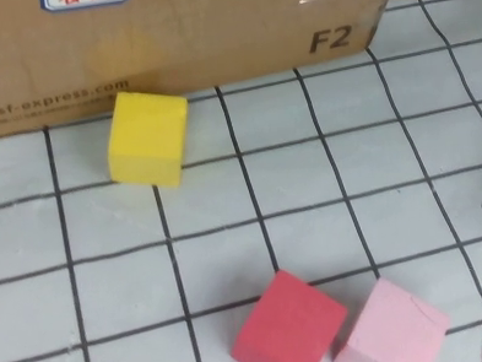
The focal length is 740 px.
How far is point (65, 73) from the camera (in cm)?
35.8
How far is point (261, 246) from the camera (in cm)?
37.6
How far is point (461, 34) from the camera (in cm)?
46.6
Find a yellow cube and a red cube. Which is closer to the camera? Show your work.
Yellow cube: at (147, 125), depth ~ 36.6 cm
Red cube: at (292, 328), depth ~ 31.9 cm
Compare the depths: 31.9 < 36.6
Closer to the camera: red cube
